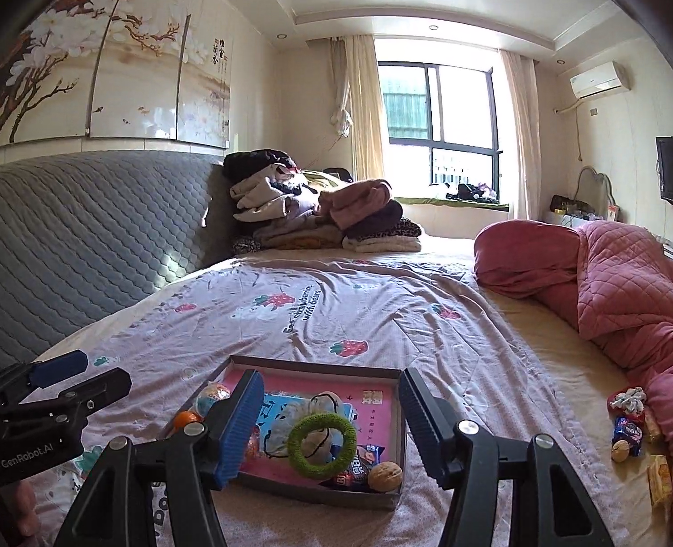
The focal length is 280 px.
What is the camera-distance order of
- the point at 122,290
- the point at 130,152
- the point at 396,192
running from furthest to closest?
the point at 396,192 > the point at 130,152 > the point at 122,290

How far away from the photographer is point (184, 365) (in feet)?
1.481

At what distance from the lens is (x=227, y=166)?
4.798ft

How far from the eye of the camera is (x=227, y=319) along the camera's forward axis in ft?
2.117

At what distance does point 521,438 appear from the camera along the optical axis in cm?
25.1

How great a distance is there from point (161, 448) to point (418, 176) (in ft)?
11.975

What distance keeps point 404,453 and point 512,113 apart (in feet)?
10.801

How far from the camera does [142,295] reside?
2.729ft

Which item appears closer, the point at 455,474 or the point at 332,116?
the point at 455,474

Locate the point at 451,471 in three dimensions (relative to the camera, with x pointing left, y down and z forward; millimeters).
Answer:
(-33, 54, 57)

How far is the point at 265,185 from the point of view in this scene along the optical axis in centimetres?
137.1

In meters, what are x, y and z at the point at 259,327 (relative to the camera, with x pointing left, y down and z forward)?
(0.177, 0.122, 0.606)

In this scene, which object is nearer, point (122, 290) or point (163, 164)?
point (122, 290)

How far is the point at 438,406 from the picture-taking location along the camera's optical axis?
0.083 m

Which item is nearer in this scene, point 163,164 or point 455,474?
point 455,474

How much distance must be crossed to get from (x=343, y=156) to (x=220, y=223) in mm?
1766

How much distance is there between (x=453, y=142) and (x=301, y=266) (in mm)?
3151

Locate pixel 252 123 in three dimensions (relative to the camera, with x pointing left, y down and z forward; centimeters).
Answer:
(74.0, -137.2, 214.3)

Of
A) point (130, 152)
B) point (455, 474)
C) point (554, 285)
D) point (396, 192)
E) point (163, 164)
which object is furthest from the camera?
point (396, 192)

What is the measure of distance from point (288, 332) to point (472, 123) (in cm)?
371.5

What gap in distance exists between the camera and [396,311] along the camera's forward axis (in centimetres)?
64.7

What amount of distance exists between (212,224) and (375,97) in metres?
2.126

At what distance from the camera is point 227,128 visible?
1772mm
